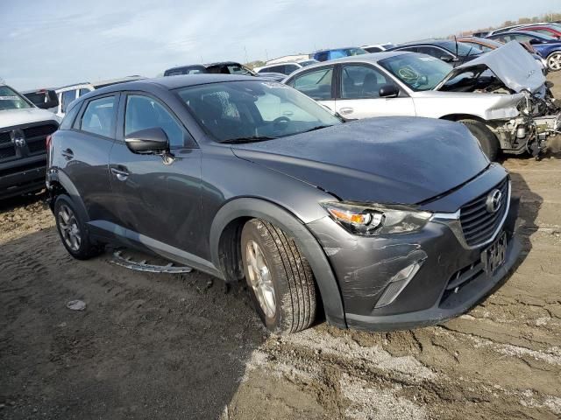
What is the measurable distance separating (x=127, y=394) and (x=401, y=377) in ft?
5.11

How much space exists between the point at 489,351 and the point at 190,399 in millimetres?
1680

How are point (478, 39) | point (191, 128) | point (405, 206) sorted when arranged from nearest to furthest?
point (405, 206)
point (191, 128)
point (478, 39)

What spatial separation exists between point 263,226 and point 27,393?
1780mm

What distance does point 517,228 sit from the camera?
3.26 metres

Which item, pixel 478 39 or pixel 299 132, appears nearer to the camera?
pixel 299 132

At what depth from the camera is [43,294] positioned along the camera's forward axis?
4.37 meters

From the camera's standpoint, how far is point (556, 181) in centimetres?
524

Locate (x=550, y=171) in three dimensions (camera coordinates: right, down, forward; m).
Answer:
(3.19, -0.45, 5.61)

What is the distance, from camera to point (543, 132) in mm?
5719

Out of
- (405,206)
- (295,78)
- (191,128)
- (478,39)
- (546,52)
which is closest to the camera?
(405,206)

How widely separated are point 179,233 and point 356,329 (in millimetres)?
1501

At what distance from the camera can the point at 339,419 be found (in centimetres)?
231

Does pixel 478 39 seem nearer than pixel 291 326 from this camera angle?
No

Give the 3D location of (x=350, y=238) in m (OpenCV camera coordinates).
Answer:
(0.36, 0.15, 2.44)

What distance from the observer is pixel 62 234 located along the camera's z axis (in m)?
5.20

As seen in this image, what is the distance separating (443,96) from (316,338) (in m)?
4.23

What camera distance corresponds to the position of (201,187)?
314cm

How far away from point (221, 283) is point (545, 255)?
2.55 m

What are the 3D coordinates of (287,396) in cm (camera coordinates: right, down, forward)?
(4, 100, 254)

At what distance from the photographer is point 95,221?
4.45 metres

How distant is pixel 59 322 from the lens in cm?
378

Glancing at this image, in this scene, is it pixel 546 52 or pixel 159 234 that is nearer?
pixel 159 234
